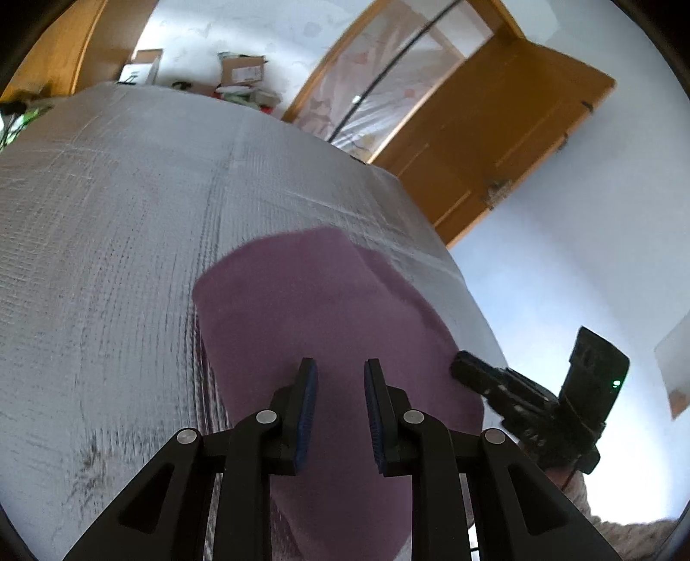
| camera-to-spot at x=268, y=102 distance | 35.3 in |
| depth separation the spot at x=191, y=391 to the spot at x=192, y=167 | 4.4 in |
| estimated depth of the spot at x=283, y=219 | 11.4 in |
| the spot at x=362, y=107 camera distance | 57.3 in |
| line length the spot at x=362, y=107 to the spot at x=191, y=391 | 74.3 in |
| greater camera distance (the spot at x=161, y=415, the spot at x=465, y=276) | The spot at x=465, y=276 |
